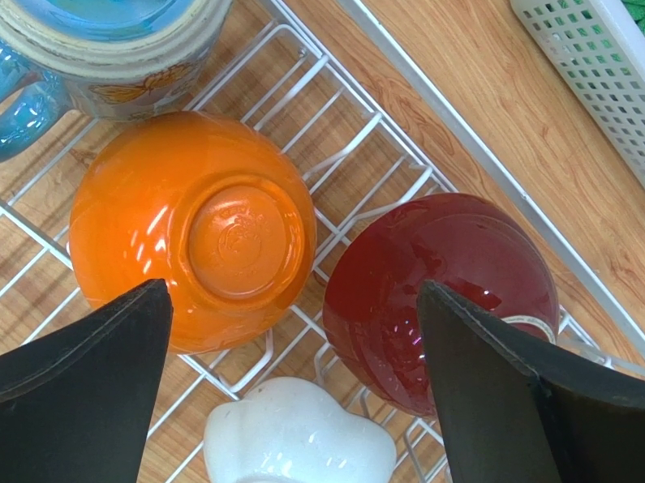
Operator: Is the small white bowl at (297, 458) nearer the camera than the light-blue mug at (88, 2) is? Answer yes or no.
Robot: No.
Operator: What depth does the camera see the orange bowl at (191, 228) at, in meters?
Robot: Approximately 0.192 m.
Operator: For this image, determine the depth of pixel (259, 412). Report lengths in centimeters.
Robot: Approximately 24.3 cm.
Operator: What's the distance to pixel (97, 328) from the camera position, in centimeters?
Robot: Approximately 10.3 cm.
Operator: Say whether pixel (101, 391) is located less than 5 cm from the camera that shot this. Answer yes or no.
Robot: No.
